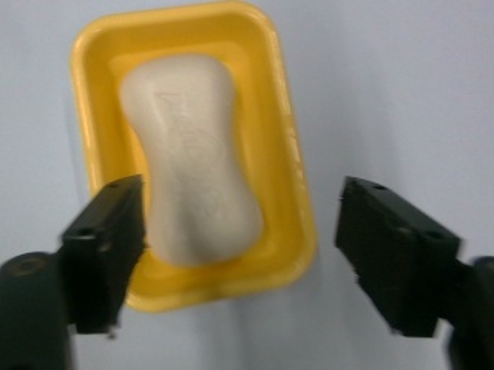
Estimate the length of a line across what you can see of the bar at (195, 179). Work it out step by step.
True size: about 8.9 cm
Opposite edges: (170, 56), (212, 262)
Apparent size = sqrt((212 - 170)^2 + (262 - 56)^2) = 210 px
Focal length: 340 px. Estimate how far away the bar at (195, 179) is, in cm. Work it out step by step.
Depth = focal length * true size / apparent size = 340 * 8.9 / 210 = 14.4 cm
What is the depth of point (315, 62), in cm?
18.9
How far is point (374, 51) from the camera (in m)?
0.193
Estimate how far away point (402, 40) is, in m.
0.195
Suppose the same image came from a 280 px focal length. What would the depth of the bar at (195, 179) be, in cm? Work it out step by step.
Depth = focal length * true size / apparent size = 280 * 8.9 / 210 = 11.9 cm
